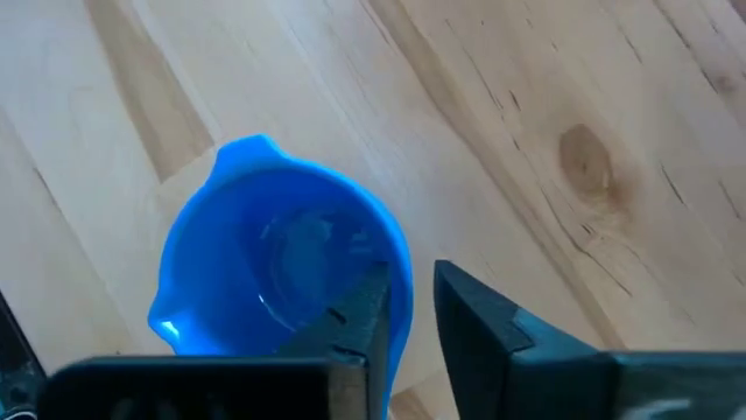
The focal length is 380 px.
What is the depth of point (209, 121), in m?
0.159
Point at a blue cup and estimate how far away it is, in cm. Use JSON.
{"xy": [281, 233], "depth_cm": 14.4}
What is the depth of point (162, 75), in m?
0.162
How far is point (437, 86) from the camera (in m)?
0.143
